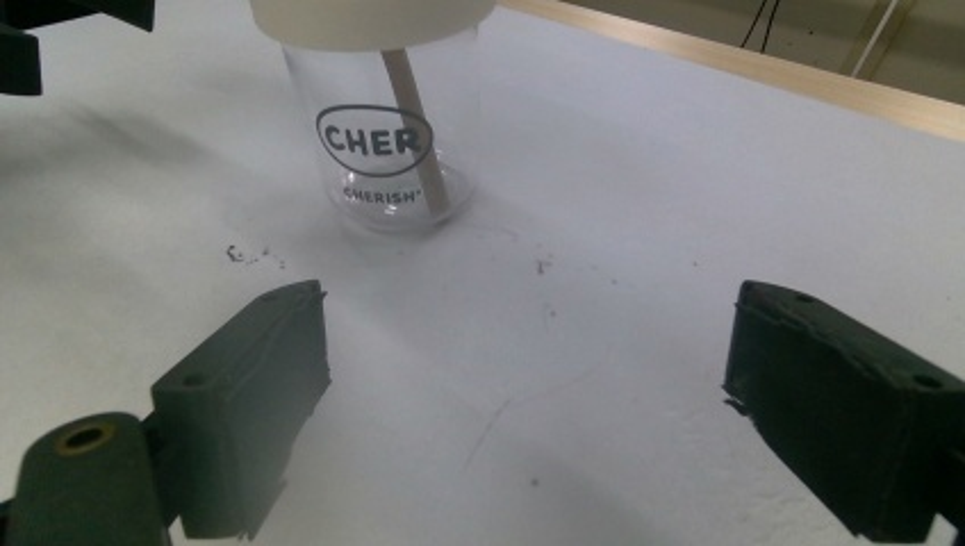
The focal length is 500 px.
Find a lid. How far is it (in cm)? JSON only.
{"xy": [335, 26], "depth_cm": 14.3}
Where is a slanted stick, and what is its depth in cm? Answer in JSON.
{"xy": [397, 60], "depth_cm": 15.6}
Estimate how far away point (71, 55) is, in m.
0.359
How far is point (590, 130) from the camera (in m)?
0.274
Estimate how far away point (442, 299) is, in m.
0.191
